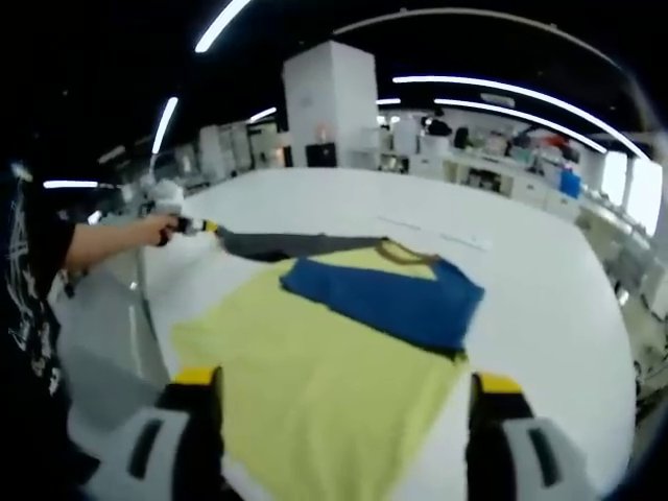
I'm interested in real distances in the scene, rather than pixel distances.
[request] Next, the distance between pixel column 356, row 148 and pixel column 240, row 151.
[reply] The distance of pixel column 356, row 148 from pixel column 240, row 151 is about 4.24 m.
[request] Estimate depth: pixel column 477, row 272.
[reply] The scene depth at pixel column 477, row 272 is 0.35 m.
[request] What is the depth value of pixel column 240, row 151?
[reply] Measured from the camera, pixel column 240, row 151 is 4.99 m away.
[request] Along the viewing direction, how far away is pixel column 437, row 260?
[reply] From the lens, pixel column 437, row 260 is about 0.39 m away.
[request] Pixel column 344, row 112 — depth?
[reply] From the viewpoint of this photo, pixel column 344, row 112 is 2.32 m away.
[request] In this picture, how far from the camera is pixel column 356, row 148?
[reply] Pixel column 356, row 148 is at a depth of 2.56 m.
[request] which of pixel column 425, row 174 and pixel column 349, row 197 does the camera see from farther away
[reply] For pixel column 425, row 174 versus pixel column 349, row 197, the deeper object is pixel column 425, row 174.
